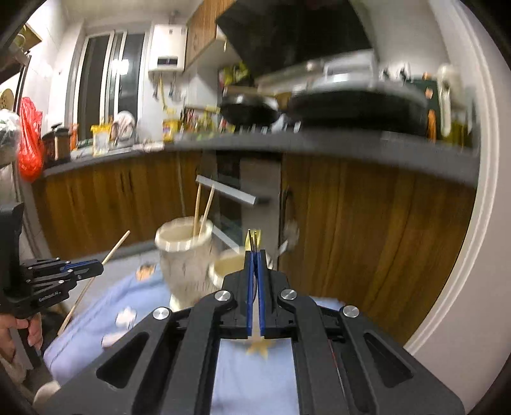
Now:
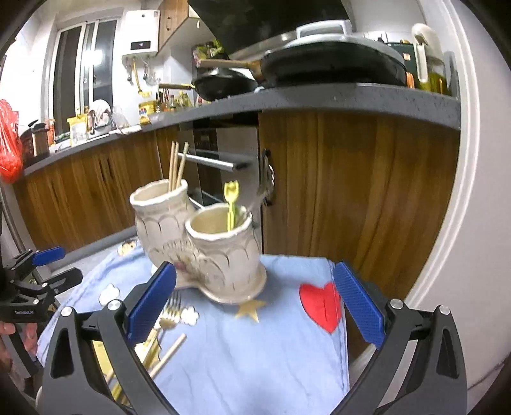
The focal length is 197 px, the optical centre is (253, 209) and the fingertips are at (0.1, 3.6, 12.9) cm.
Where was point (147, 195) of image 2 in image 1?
[172, 236]
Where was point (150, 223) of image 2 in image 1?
[175, 263]
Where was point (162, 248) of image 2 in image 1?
[184, 287]
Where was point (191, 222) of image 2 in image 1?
[214, 268]
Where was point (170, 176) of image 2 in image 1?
[196, 217]
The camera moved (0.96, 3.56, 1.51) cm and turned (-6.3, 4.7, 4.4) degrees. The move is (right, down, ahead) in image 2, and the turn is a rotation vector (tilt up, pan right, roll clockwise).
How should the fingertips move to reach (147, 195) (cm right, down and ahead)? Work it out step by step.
In image 1: (172, 236)
Lens distortion: too large to triangulate
Depth by eye ≈ 25.4 cm
Right of the camera ≈ -15.2 cm
Down from the camera ≈ -2.0 cm
From the fingertips = (right, down, depth) - fingertips = (-15.2, -2.0, 25.4) - (0.1, 3.6, 12.9) = (-15.3, -5.6, 12.5) cm
Between the fingers? no
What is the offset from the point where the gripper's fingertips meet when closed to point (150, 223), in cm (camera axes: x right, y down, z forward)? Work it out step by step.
In image 1: (175, 263)
Lens distortion: too large to triangulate
Depth by eye ≈ 21.3 cm
Right of the camera ≈ -12.2 cm
Down from the camera ≈ 1.7 cm
From the fingertips = (right, down, depth) - fingertips = (-12.2, 1.7, 21.3) - (0.1, 3.6, 12.9) = (-12.3, -1.9, 8.4) cm
Between the fingers? no
